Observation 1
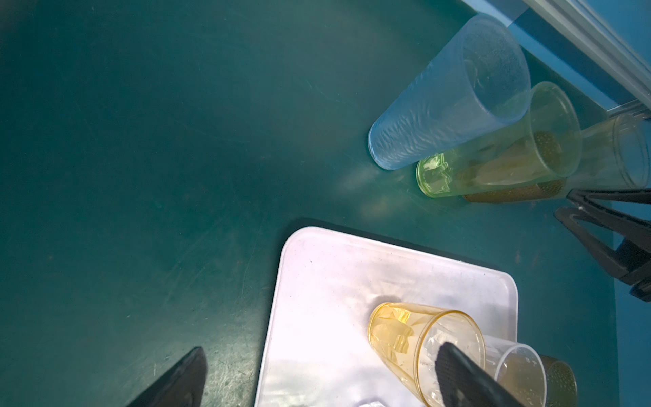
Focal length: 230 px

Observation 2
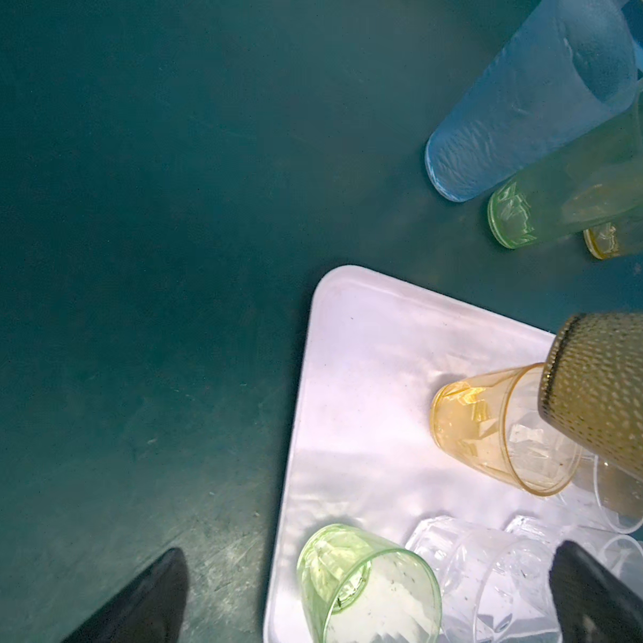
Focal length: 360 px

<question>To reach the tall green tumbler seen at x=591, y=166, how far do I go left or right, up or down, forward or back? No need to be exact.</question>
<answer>right 168 millimetres; up 85 millimetres; forward 231 millimetres</answer>
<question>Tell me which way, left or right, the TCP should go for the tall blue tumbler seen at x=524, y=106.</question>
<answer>right</answer>
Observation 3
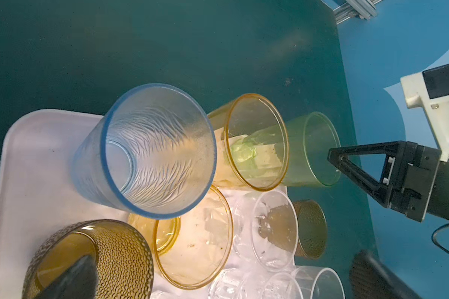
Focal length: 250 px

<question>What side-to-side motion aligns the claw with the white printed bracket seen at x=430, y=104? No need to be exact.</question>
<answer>right 207 millimetres</answer>
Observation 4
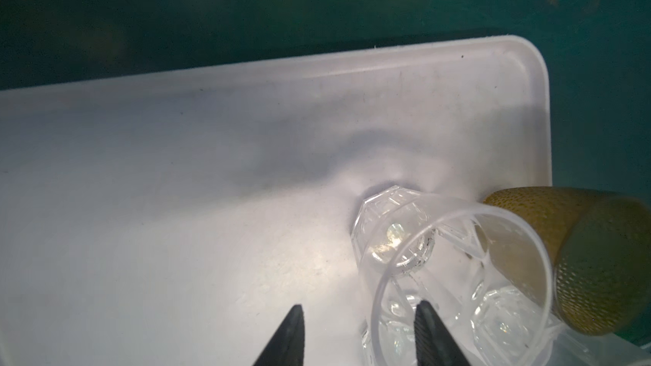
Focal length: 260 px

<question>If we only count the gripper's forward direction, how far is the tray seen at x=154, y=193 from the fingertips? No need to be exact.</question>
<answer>about 72 millimetres</answer>
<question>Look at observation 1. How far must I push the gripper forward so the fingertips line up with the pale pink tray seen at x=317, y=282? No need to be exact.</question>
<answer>about 138 millimetres</answer>
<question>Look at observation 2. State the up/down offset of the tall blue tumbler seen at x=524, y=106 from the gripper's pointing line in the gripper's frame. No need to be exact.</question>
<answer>up 118 millimetres</answer>
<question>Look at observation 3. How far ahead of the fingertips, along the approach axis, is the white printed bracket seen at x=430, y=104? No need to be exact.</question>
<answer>about 165 millimetres</answer>
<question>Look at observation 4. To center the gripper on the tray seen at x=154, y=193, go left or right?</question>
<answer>left</answer>
